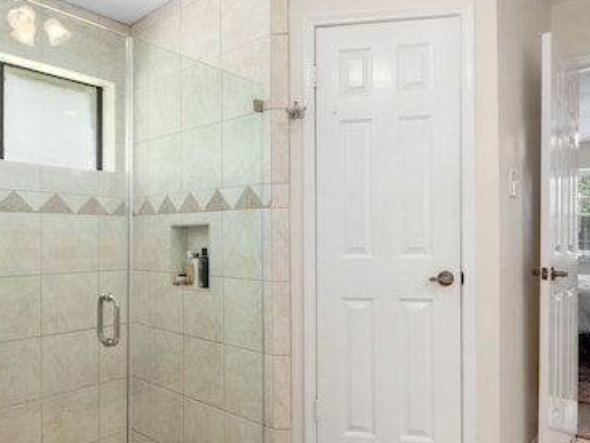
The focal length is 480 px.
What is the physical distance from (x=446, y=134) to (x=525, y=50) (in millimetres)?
777

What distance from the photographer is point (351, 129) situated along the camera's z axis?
2231 mm

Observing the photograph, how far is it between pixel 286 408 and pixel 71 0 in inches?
99.1

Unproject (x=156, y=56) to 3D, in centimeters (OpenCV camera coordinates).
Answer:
(-64, -75, 220)

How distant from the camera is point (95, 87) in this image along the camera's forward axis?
258 centimetres

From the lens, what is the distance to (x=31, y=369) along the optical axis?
2126 millimetres

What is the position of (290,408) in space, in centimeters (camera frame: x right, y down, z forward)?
(-2, 88, 221)

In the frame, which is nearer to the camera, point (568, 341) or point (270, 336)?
point (270, 336)

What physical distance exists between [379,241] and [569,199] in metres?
1.26

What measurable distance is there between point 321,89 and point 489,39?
744 millimetres

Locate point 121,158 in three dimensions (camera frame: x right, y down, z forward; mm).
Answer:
(-824, -294, 2215)

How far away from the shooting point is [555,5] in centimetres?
297

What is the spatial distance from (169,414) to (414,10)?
218cm

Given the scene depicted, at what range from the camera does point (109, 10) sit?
2.87 meters

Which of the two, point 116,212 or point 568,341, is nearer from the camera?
point 116,212

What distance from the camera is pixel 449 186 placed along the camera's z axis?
217 centimetres

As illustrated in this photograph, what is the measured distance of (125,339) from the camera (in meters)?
2.07

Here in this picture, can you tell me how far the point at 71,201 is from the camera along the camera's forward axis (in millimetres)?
2248

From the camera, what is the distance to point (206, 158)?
2.32 metres

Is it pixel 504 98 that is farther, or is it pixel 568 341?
pixel 568 341

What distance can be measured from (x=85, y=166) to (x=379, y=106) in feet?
4.73
